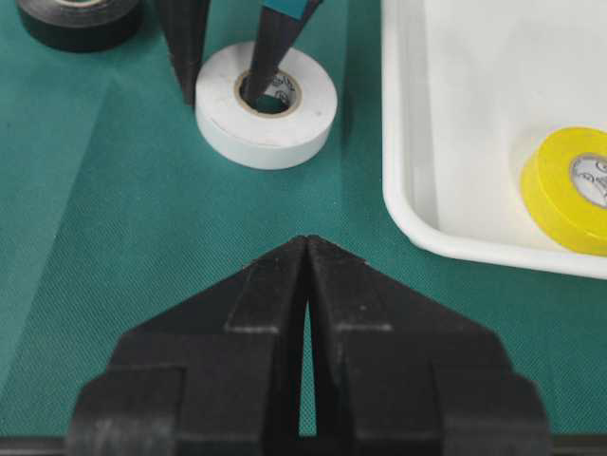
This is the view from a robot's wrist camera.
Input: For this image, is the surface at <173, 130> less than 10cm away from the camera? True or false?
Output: false
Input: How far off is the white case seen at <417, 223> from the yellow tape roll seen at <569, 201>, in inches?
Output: 3.9
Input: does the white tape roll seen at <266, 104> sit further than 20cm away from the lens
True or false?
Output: true
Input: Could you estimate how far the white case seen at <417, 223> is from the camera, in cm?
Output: 27.8
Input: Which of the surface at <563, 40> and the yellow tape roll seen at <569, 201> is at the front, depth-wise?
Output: yellow tape roll seen at <569, 201>
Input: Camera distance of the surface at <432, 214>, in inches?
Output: 12.8
